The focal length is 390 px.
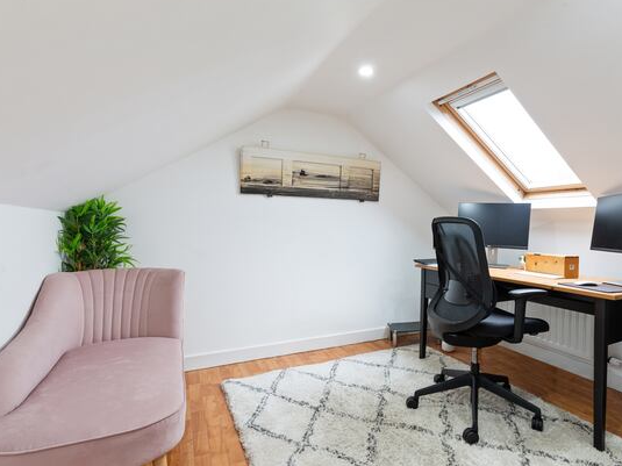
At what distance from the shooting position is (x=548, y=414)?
212 centimetres

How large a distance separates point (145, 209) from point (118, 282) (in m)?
0.71

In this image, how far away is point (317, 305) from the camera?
11.6 feet

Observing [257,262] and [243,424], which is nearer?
[243,424]

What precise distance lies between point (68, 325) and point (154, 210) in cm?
107

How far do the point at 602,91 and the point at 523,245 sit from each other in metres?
1.34

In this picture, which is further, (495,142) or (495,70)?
(495,142)

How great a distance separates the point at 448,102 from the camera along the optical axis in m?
2.73

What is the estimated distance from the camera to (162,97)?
1493 millimetres

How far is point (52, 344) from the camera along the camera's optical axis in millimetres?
2009

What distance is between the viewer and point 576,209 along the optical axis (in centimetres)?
264

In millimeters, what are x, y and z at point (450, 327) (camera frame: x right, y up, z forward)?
(778, -520, 2070)

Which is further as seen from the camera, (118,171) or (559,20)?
(118,171)

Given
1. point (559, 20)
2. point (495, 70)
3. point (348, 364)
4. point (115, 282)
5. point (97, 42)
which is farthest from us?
point (348, 364)

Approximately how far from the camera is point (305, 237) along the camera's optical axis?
346 centimetres

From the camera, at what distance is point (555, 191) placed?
277 centimetres

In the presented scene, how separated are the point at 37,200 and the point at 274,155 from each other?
163 centimetres

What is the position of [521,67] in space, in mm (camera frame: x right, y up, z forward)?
(1133, 887, 1972)

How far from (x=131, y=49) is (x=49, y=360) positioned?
1.57m

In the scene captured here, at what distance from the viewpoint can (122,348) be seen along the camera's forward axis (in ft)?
7.16

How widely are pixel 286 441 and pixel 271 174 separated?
200cm

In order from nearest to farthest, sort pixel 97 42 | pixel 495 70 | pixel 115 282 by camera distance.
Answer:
1. pixel 97 42
2. pixel 495 70
3. pixel 115 282

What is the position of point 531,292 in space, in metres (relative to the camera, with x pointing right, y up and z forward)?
(1.19, -0.32, 1.95)
